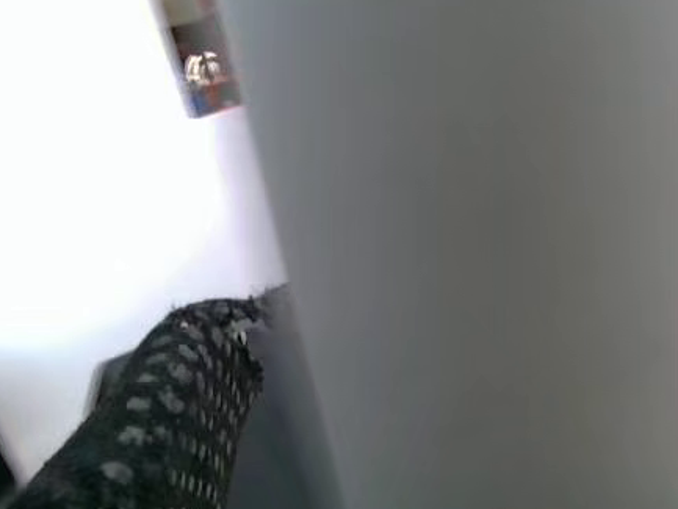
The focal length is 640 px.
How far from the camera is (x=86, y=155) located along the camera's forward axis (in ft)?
2.660

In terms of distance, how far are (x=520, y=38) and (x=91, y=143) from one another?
833mm

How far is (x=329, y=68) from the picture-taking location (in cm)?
5.2

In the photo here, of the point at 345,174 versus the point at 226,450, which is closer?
the point at 345,174

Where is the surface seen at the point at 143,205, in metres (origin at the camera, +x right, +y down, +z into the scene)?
(-0.254, -0.063, 0.840)

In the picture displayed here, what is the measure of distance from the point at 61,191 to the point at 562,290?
0.842 meters

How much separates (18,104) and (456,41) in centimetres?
85.0

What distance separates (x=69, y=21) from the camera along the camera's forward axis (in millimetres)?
784

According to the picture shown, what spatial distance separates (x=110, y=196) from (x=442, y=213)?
0.832 meters

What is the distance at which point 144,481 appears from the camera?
0.061m

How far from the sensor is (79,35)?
0.788 meters

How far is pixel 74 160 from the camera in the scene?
80.8 centimetres

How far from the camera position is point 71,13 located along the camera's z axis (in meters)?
0.783

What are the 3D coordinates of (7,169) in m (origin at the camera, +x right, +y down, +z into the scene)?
(-0.404, -0.102, 0.793)

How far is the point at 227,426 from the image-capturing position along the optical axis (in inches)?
3.05

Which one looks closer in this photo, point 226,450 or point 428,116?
point 428,116

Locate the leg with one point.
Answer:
[489, 282]
